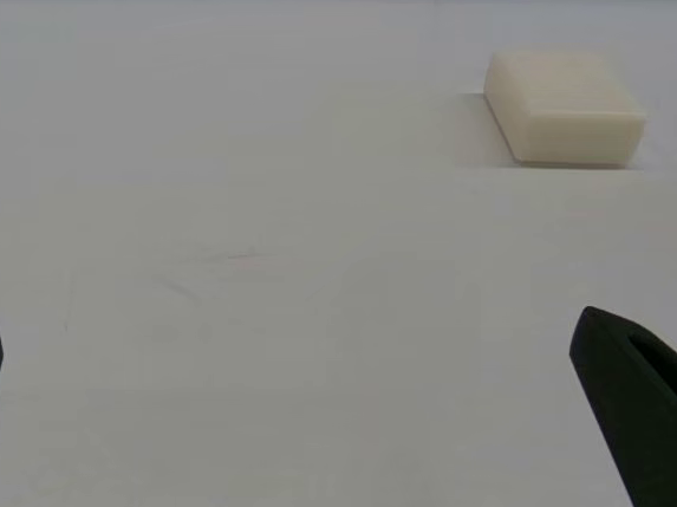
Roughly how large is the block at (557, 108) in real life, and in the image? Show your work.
Physical span ≈ 7.7 cm
Endpoints: (488, 105), (644, 112)
Apparent span = sqrt((644 - 488)^2 + (112 - 105)^2) = 156 px
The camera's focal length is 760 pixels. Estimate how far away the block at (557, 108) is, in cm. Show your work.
Depth = focal length * physical span / apparent span = 760 * 7.7 / 156 = 37.5 cm
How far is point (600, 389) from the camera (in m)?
0.12
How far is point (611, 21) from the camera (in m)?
0.53
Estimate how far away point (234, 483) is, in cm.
24.0
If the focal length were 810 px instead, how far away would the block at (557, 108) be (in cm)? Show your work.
Depth = focal length * physical span / apparent span = 810 * 7.7 / 156 = 40.0 cm
